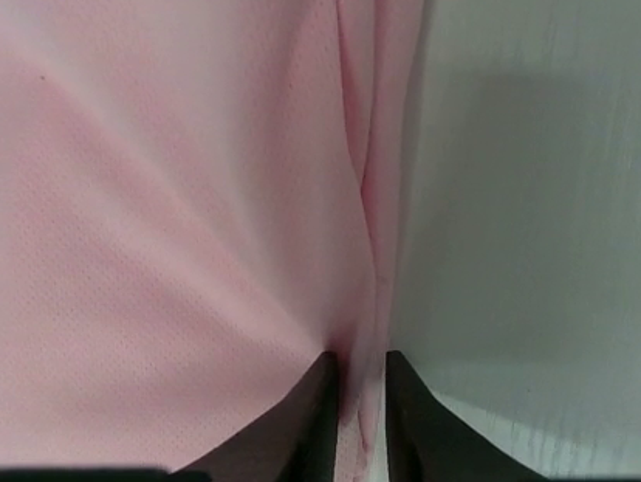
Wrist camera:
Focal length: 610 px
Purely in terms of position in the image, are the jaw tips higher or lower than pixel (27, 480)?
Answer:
In the image, the jaw tips appear higher than pixel (27, 480).
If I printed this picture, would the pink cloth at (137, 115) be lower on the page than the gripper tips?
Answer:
No.
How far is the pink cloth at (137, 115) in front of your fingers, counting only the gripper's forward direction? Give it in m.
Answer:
The pink cloth at (137, 115): 0.038 meters.
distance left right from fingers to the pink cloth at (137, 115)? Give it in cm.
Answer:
Close to 5.1 centimeters to the left.
